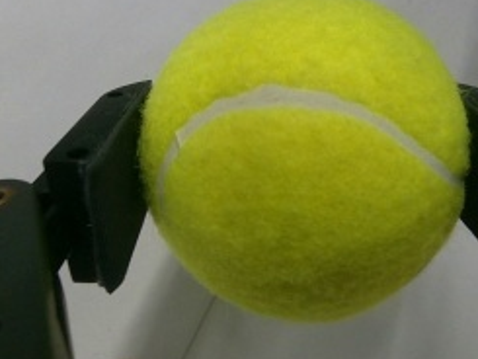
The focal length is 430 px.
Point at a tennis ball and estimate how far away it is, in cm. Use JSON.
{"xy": [305, 135], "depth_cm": 5.5}
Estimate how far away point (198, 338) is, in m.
0.122
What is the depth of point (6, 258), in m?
0.057
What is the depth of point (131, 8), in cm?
17.7
